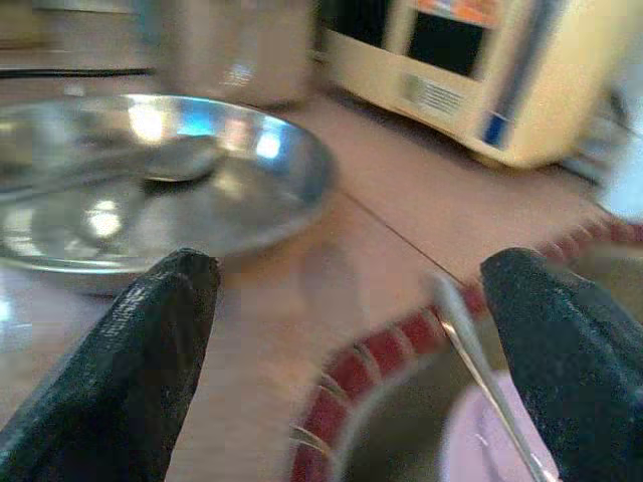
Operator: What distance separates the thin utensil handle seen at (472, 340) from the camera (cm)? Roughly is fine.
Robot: 18 cm
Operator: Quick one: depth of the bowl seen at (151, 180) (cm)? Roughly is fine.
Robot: 23 cm
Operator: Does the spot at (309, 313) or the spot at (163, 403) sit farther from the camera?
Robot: the spot at (309, 313)
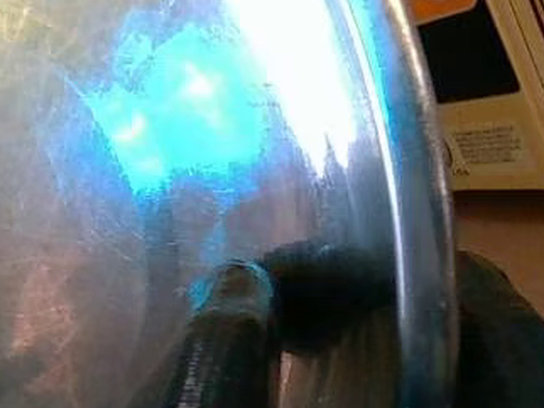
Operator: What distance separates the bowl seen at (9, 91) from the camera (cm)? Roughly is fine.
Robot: 13 cm
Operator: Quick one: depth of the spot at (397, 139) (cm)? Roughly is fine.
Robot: 7 cm
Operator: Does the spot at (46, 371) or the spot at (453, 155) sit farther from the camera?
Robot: the spot at (453, 155)
